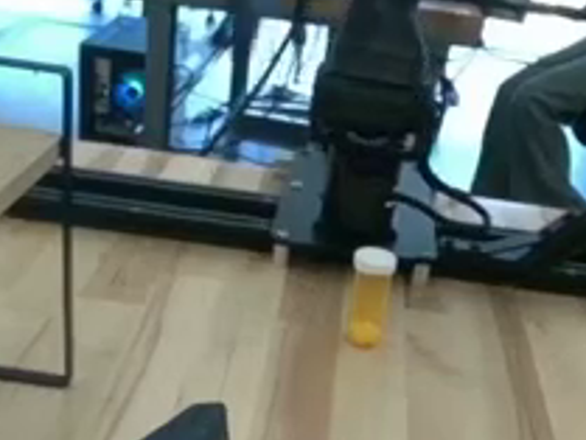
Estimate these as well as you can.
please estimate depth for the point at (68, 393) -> 51.1cm
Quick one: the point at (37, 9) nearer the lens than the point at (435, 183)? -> no
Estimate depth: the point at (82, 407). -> 50.1cm
